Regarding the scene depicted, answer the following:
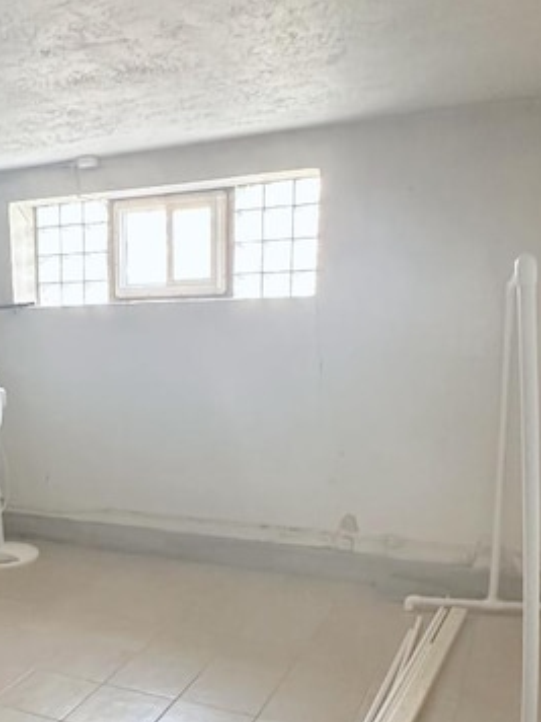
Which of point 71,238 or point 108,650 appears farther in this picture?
point 71,238

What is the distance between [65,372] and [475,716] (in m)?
2.86

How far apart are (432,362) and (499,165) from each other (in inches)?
32.7

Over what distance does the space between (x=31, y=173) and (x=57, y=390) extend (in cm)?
120

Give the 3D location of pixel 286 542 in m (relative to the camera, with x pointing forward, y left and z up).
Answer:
(3.90, -0.08, -0.98)

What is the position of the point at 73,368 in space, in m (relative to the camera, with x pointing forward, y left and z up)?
(4.27, 1.15, -0.06)

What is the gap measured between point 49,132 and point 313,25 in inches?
59.4

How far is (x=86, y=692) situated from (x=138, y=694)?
7.8 inches

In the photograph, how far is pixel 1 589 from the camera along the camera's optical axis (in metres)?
3.47

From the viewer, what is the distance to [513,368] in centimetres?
358

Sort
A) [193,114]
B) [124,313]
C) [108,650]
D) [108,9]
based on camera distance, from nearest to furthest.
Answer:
[108,9] → [108,650] → [193,114] → [124,313]

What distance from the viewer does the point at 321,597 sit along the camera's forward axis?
11.6ft

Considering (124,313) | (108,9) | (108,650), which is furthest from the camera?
(124,313)

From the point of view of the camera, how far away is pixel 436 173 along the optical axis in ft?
12.1

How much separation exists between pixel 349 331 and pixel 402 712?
1892 mm

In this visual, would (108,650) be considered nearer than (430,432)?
Yes

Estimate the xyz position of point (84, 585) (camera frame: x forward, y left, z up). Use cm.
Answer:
(360, 96, -116)

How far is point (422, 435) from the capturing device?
370 centimetres

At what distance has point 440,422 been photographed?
145 inches

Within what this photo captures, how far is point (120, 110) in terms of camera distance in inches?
129

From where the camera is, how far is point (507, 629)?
322 cm

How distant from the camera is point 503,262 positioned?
11.8ft
